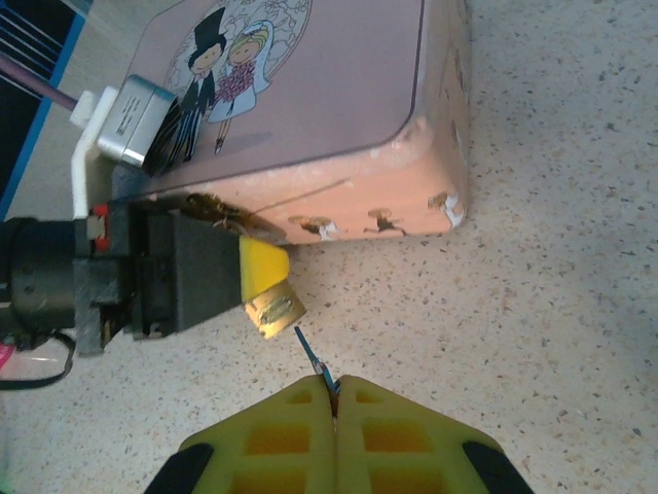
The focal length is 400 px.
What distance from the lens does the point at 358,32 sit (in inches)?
6.80

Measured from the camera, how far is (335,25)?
0.18 metres

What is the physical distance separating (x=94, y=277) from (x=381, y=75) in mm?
143

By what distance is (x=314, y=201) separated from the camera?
0.19 meters

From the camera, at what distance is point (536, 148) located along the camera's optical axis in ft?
0.72

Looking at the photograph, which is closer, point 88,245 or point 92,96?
point 88,245

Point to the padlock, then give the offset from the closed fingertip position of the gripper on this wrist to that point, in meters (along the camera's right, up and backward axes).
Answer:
[273,309], offset (-0.033, 0.002, -0.136)

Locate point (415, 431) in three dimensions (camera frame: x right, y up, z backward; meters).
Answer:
(0.015, -0.032, -0.071)

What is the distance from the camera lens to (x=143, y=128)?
0.20m

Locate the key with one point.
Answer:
[311, 353]

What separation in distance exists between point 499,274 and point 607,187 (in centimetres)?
6.6

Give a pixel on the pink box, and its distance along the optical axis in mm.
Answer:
[339,114], 163 mm

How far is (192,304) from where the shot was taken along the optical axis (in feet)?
0.65

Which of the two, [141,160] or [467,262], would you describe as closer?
[141,160]

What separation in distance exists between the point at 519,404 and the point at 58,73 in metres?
0.84

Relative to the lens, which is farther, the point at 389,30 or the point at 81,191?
the point at 81,191

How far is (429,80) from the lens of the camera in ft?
0.49

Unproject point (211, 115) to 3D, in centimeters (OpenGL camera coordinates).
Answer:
(-6.3, 7.1, -21.2)

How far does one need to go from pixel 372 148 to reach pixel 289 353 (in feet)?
0.51

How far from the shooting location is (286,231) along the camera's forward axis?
0.776ft
